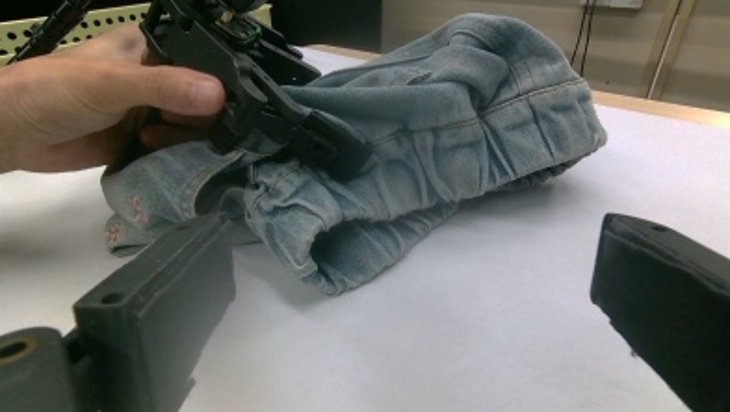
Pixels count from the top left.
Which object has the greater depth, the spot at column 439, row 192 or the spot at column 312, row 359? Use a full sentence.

Comparing how far the spot at column 439, row 192 and the spot at column 312, row 359 are from the camera, the farther is the spot at column 439, row 192.

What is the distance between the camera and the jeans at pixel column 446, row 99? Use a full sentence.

The estimated depth of the jeans at pixel column 446, row 99 from the camera is 21.5 cm.

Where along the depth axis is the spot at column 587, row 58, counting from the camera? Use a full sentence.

The spot at column 587, row 58 sits 131.8 cm from the camera.

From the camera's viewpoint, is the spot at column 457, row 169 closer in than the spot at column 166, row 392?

Nope.

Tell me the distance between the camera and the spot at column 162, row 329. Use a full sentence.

The spot at column 162, row 329 appears at a camera distance of 6.5 cm.

